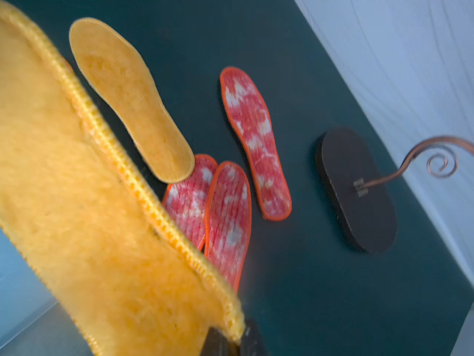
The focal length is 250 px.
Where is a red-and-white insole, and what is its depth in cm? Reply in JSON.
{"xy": [246, 107], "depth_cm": 40.8}
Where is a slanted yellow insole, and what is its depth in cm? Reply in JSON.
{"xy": [110, 63], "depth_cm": 34.4}
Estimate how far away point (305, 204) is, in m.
0.422
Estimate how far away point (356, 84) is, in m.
0.526
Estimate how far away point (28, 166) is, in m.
0.116
